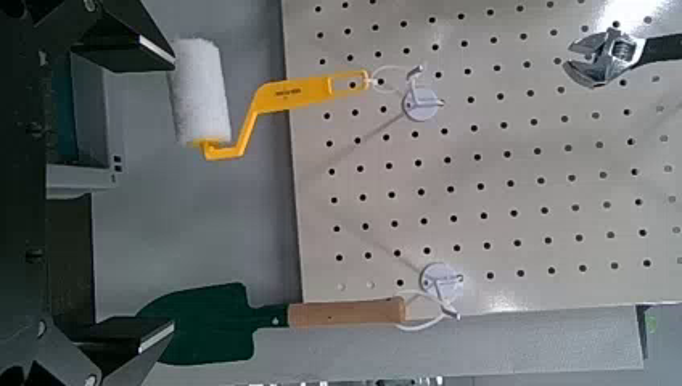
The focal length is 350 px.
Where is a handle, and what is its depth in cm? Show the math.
Position in the image: (382, 311)
Edge pixels: (288, 315), (404, 310)
Apparent span = √((404 - 288)² + (315 - 310)²) = 116 px
True span ≈ 8.8 cm
Distance = focal length · true span / apparent span = 350 · 8.8 / 116 = 26.6 cm
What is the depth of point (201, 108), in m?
0.262
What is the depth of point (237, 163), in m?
0.398
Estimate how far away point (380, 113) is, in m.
0.353
